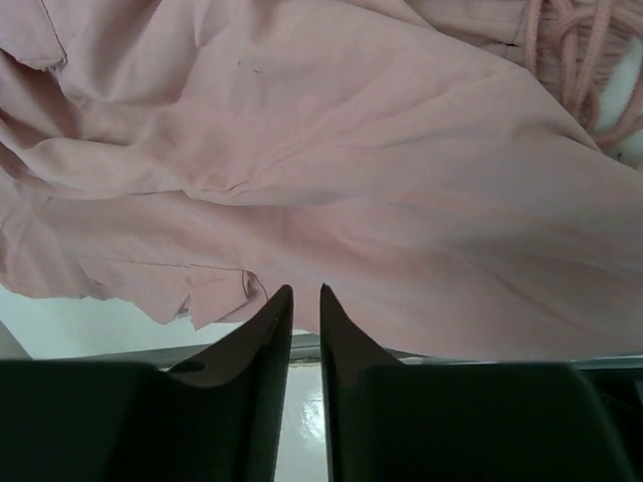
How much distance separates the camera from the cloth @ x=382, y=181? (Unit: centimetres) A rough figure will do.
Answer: Looking through the camera, the cloth @ x=382, y=181 is about 19 centimetres away.
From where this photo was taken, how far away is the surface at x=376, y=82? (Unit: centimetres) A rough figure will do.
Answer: The camera sees the surface at x=376, y=82 at a depth of 17 centimetres.
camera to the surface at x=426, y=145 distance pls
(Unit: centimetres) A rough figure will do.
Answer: The surface at x=426, y=145 appears at a camera distance of 16 centimetres.
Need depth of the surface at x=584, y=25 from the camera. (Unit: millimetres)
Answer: Seen from the camera, the surface at x=584, y=25 lies at a depth of 173 millimetres.
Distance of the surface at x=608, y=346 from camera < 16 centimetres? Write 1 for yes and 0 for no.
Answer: 0
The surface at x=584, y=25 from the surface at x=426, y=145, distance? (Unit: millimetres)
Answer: distance from the surface at x=584, y=25 to the surface at x=426, y=145 is roughly 92 millimetres
